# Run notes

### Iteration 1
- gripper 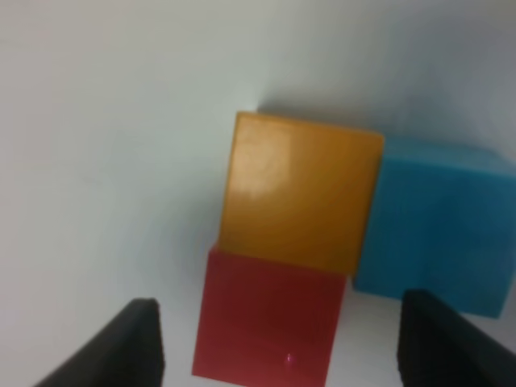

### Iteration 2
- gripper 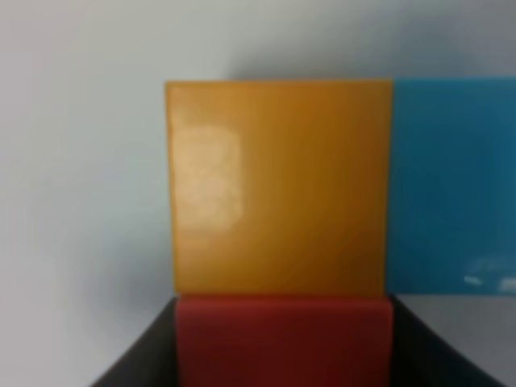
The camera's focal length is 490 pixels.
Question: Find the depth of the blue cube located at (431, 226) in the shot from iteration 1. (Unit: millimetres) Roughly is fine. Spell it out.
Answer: One hundred thirty-three millimetres.


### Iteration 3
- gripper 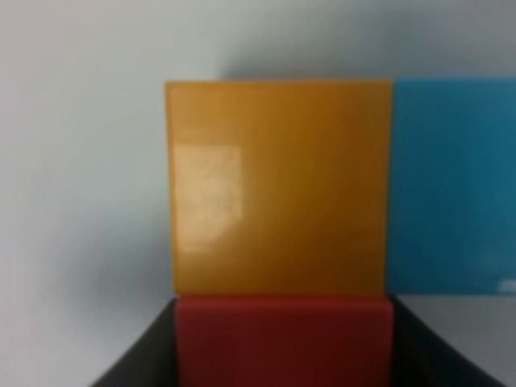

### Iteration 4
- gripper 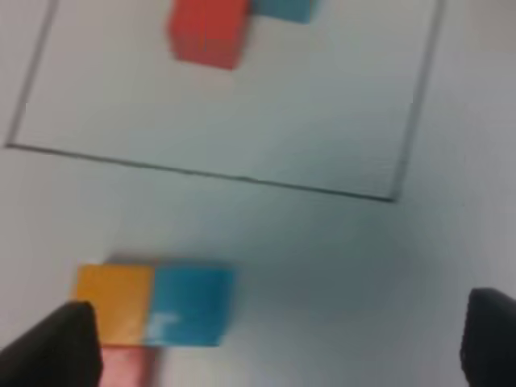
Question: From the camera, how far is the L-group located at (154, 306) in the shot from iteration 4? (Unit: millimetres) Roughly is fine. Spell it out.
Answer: Two hundred fifty-four millimetres.

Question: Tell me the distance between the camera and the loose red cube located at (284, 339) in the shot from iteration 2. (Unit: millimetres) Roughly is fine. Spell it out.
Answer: One hundred ten millimetres.

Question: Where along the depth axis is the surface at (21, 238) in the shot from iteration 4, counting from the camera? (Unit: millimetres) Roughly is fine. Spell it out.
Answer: Three hundred eight millimetres.

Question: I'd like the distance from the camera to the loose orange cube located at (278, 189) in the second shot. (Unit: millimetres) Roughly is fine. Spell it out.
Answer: One hundred eight millimetres.

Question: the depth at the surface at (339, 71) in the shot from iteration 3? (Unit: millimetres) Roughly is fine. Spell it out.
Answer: One hundred fifty millimetres.

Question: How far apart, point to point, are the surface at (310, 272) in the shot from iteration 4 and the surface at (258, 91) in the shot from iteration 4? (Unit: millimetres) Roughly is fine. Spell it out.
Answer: One hundred twenty millimetres.

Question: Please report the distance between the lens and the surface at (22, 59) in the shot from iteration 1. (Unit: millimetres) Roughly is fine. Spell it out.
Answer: One hundred ninety-one millimetres.

